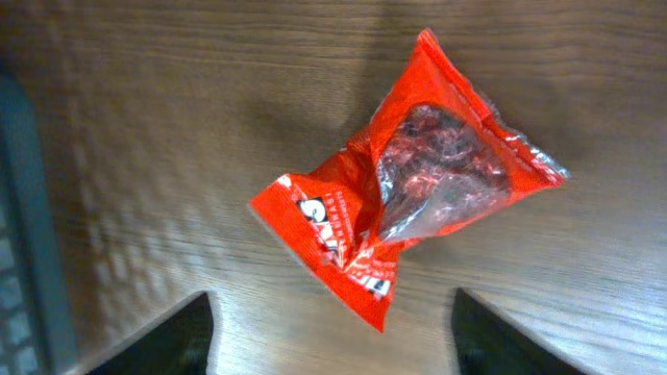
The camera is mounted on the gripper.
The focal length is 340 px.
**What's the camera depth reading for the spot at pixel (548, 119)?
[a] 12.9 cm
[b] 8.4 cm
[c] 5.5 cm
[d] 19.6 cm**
d

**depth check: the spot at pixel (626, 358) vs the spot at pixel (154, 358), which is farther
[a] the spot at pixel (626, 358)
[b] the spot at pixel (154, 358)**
a

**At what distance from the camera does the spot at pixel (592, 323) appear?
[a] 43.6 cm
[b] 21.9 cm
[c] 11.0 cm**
b

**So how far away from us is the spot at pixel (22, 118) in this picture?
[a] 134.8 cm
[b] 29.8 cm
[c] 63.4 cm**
b

